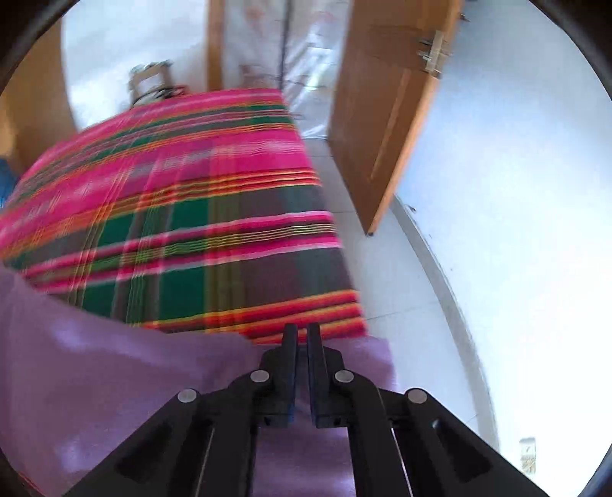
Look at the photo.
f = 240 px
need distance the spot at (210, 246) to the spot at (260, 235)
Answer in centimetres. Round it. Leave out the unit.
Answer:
4
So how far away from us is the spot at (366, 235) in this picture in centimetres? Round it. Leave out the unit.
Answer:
118
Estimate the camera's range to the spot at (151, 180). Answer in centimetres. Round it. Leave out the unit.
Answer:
24
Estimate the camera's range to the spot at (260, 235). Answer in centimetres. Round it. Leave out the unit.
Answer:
19
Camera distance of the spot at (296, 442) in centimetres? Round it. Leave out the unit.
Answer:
10
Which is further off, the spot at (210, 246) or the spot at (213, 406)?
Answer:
spot at (210, 246)
